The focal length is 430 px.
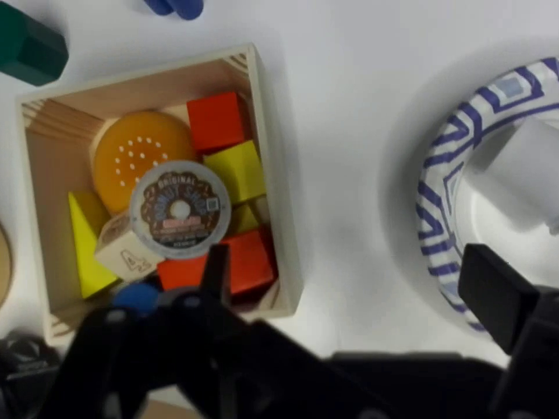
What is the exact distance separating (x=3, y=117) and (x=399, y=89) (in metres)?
0.27

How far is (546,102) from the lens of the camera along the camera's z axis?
227mm

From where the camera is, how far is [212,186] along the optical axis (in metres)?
0.21

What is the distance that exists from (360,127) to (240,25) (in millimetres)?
100

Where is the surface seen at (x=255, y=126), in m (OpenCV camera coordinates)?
(-0.014, -0.048, 0.247)

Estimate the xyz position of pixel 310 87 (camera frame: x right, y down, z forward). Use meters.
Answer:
(0.019, -0.076, 0.265)

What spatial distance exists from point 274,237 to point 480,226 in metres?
0.12

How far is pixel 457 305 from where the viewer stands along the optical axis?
0.719 ft

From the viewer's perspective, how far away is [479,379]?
0.09 metres

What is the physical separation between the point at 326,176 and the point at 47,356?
21.5 cm

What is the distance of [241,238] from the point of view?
0.721 feet

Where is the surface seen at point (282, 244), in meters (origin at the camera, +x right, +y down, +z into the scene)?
(0.001, 0.017, 0.207)

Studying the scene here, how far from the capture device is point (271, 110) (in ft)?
0.78

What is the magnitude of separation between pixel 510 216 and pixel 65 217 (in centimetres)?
25.4

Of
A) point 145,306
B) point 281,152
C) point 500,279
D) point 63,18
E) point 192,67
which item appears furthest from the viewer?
point 63,18

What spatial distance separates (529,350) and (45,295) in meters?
0.22

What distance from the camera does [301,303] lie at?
0.27 metres

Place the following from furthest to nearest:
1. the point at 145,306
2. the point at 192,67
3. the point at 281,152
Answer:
the point at 281,152, the point at 145,306, the point at 192,67

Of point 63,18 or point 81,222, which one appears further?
point 63,18

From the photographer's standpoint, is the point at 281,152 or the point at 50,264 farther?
the point at 281,152

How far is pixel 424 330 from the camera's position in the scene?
25.7 cm

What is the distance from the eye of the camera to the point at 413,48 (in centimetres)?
25.8

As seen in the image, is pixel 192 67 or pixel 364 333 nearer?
pixel 192 67
